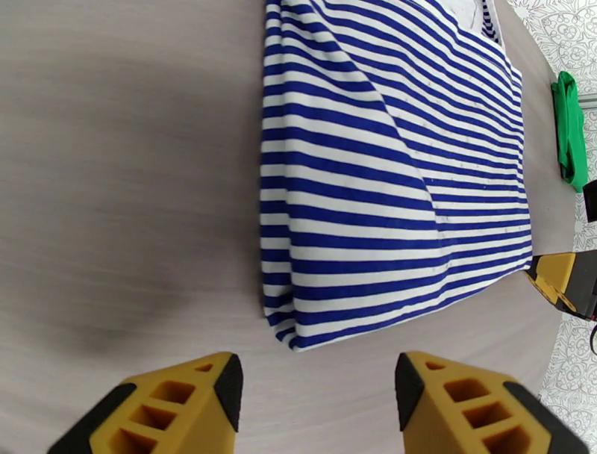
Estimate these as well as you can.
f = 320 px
The camera is separated from pixel (361,406) by 16.6 cm.
Pixel (345,148) and pixel (233,366) are 9.2 cm apart.
Between pixel (345,148) and pixel (507,42), the nearer to the camera turns out to be pixel (345,148).
The z-distance from the camera to pixel (142,162) is 10.3 cm.
The distance of pixel (248,144) from pixel (361,406) is about 16.1 cm.
